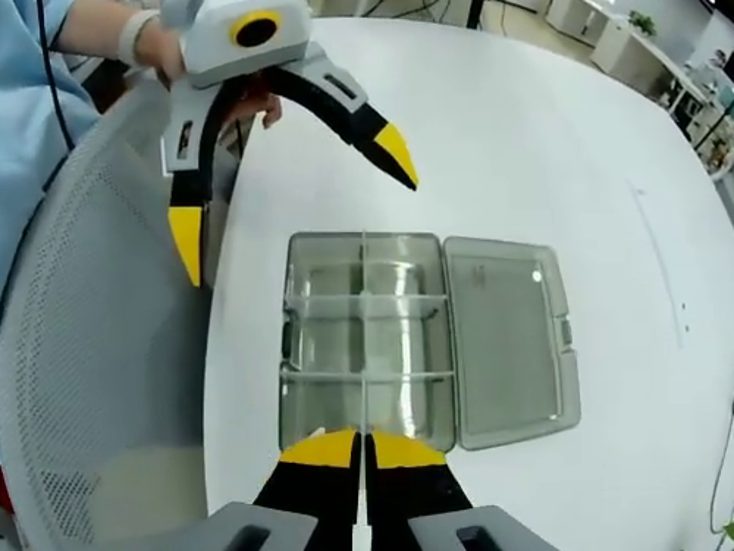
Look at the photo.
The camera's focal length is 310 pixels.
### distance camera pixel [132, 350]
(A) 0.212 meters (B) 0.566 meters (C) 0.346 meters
(A) 0.212 meters

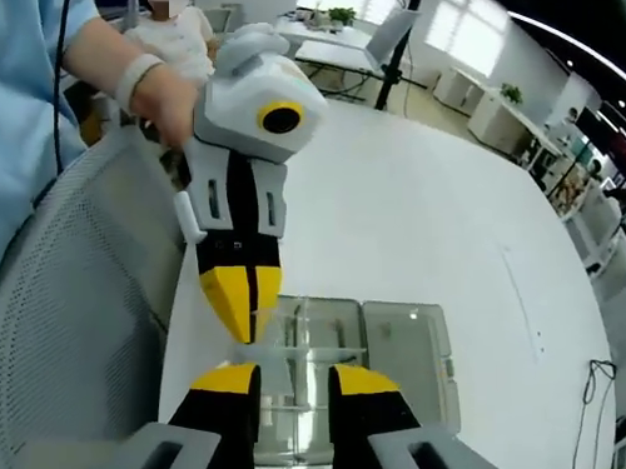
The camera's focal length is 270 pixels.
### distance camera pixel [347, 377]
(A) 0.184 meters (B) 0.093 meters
(B) 0.093 meters

